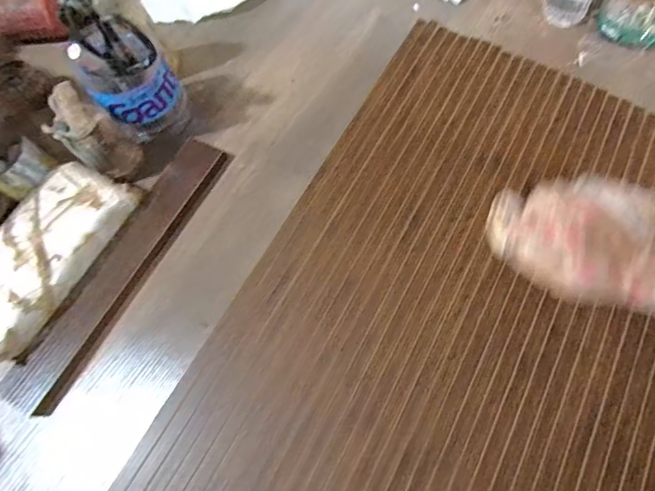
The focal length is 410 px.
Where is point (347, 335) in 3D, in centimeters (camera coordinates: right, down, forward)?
(2.1, 8.9, 41.1)

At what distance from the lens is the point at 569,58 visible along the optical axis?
1.926 ft

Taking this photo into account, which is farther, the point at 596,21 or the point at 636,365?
the point at 596,21

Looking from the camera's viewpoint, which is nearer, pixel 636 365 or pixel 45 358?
pixel 636 365

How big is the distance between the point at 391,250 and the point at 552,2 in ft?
1.63

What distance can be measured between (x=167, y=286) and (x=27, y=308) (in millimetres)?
144

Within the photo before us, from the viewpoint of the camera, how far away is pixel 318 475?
1.214 ft

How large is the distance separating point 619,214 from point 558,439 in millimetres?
219

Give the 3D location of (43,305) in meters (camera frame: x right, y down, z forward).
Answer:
(-0.320, 0.068, 0.510)

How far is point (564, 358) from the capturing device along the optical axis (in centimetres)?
36.9

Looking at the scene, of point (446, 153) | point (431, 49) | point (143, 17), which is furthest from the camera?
point (143, 17)

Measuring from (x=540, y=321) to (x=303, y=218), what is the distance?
269 mm

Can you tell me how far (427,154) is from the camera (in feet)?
1.56

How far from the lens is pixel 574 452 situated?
1.110 feet

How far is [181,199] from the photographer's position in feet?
1.87

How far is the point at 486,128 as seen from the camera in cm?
48.0

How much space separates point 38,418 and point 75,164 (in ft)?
0.99

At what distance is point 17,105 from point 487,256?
74.8 cm

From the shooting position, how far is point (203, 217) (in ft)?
1.81

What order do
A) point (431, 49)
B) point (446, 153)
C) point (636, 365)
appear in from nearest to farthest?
point (636, 365), point (446, 153), point (431, 49)

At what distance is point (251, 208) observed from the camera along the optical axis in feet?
1.81

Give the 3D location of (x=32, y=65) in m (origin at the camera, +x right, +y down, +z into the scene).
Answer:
(-0.457, -0.282, 0.704)

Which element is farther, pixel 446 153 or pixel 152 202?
pixel 152 202
